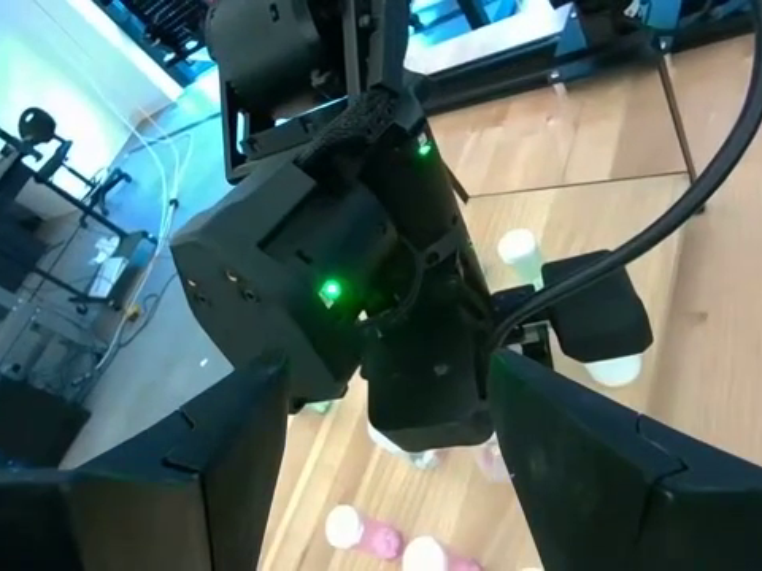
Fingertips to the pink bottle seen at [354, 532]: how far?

Approx. 27.1 centimetres.

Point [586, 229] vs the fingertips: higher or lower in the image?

Higher.

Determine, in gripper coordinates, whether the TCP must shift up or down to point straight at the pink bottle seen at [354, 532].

Down.

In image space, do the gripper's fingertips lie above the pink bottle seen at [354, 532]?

Yes.

